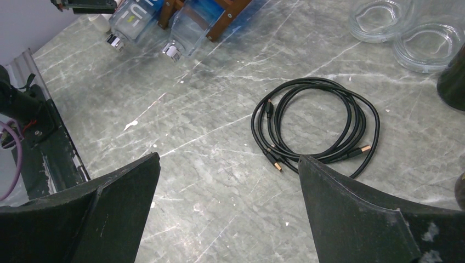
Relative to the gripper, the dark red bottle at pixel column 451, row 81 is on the right.
